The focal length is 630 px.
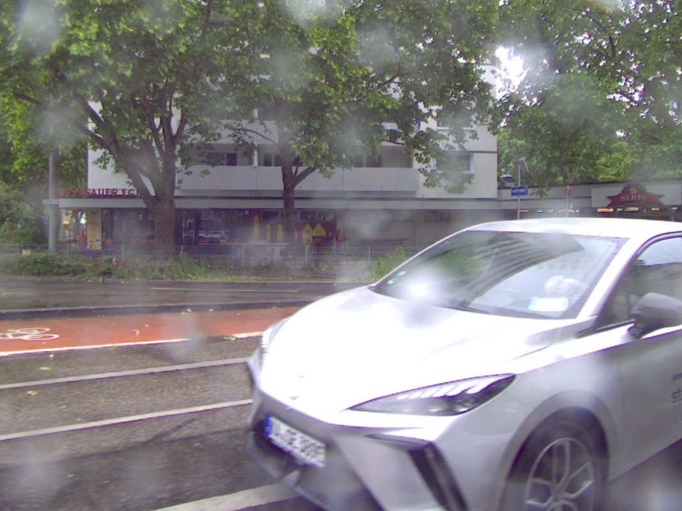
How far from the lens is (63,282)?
19.3 meters

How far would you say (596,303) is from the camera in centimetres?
335

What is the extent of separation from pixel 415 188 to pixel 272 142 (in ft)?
31.4

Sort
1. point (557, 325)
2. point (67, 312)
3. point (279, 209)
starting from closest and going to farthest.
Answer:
point (557, 325)
point (67, 312)
point (279, 209)

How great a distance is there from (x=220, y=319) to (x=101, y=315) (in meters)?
1.96

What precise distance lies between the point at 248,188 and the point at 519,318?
119 feet

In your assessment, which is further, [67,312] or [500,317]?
[67,312]

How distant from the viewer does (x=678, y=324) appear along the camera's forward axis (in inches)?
141

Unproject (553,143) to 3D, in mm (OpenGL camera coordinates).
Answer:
(10577, 5517, -33280)

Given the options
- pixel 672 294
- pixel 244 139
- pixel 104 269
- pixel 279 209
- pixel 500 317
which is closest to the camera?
pixel 500 317

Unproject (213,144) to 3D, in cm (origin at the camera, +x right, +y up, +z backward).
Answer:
(-815, 678, -3902)

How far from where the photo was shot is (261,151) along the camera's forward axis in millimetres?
40004

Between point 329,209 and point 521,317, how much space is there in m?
36.9

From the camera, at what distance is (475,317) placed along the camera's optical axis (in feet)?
11.0

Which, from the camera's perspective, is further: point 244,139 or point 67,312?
point 244,139

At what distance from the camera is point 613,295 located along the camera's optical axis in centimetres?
363

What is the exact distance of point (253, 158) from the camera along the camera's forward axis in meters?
38.1

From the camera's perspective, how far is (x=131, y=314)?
10300 millimetres

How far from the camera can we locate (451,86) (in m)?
29.5

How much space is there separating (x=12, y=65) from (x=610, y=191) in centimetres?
3105

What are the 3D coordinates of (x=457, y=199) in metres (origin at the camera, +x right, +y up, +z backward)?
(7.00, 3.37, -39.87)

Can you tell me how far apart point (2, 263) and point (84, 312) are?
1167cm

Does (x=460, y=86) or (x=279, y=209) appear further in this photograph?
(x=279, y=209)
